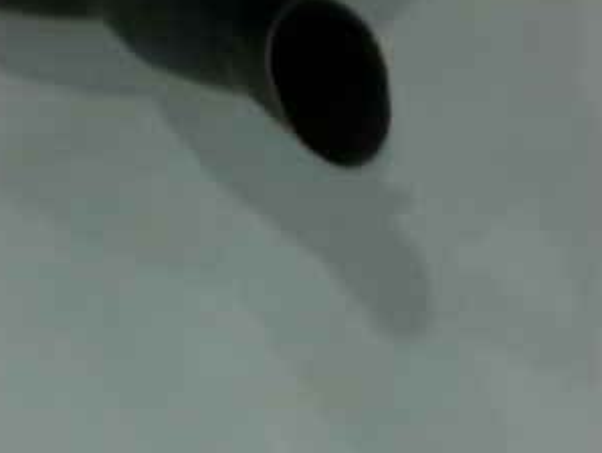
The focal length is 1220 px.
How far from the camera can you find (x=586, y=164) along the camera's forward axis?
228 mm

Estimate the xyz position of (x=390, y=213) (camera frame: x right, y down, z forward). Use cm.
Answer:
(1.6, -0.2, 21.7)

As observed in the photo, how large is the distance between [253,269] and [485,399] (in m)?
0.046

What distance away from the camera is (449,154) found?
22.3cm

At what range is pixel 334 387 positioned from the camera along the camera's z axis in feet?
0.671

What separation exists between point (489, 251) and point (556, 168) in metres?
0.021

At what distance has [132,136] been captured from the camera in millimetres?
211

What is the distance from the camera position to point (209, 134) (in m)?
0.214

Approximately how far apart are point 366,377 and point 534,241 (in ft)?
0.134

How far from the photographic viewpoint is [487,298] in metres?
0.216

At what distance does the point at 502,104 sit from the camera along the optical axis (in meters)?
0.228

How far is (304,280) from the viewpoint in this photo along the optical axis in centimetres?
21.0

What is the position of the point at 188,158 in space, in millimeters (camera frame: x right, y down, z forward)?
(-19, -12, 212)

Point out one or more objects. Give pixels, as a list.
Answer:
- open spout (326, 79)

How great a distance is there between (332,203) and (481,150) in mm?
30
